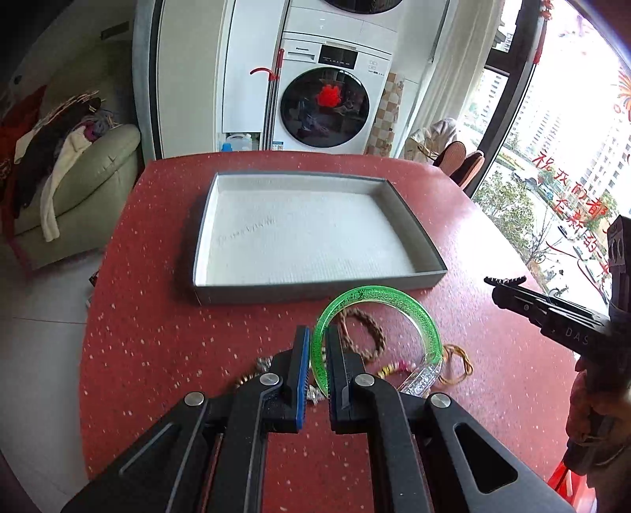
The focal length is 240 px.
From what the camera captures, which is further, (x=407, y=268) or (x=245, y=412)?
(x=407, y=268)

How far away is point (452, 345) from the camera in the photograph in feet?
0.801

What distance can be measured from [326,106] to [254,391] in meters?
1.367

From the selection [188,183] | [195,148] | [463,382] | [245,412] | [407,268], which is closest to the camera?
[245,412]

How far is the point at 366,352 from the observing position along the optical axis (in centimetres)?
22.8

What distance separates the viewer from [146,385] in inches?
6.45

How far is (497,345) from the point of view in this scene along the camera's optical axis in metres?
0.258

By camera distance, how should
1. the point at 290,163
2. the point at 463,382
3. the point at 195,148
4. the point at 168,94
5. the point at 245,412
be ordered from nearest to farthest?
the point at 245,412, the point at 463,382, the point at 290,163, the point at 168,94, the point at 195,148

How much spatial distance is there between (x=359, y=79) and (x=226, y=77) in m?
0.684

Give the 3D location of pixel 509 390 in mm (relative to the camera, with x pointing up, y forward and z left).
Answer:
(-157, 215, -251)

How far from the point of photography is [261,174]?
343mm

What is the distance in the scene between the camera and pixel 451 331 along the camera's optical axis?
0.262m

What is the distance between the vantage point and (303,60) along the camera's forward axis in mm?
862

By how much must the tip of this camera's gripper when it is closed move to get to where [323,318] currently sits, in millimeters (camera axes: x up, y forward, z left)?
(8, 1, -3)

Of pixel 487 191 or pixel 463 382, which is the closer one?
pixel 463 382

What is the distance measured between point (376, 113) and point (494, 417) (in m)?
1.510

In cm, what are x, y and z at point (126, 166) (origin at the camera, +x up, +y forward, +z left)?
(40.5, 66.7, 75.3)

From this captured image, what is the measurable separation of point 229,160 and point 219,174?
128 mm

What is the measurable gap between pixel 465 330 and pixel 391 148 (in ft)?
4.968

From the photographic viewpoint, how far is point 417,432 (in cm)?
6.1

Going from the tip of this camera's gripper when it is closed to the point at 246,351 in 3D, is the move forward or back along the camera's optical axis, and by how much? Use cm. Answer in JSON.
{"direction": "forward", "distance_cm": 7.7}

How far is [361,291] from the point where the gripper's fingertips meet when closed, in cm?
3.5

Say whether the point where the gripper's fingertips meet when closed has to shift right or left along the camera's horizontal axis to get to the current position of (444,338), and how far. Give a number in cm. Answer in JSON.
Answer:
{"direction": "right", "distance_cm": 15.1}

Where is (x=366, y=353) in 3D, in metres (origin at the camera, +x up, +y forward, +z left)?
(-0.082, 0.225, -0.047)

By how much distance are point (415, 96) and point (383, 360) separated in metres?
1.695

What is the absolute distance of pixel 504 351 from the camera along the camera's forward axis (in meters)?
0.253

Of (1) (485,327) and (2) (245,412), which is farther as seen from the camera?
(1) (485,327)
